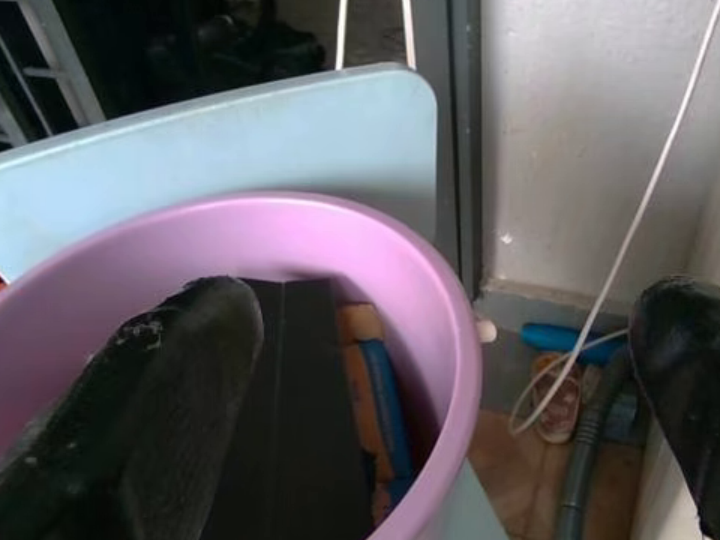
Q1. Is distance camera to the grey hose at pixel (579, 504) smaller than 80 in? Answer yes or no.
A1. Yes.

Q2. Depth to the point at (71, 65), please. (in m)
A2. Roughly 1.102 m from the viewpoint.

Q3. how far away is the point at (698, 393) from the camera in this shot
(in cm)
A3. The camera is 7.8 cm from the point at (698, 393).

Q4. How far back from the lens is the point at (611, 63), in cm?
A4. About 77.5 cm from the camera.

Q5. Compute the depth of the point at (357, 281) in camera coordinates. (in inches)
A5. I'd estimate 17.9 in.

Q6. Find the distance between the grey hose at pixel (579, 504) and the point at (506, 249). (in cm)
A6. They're about 42.1 cm apart.

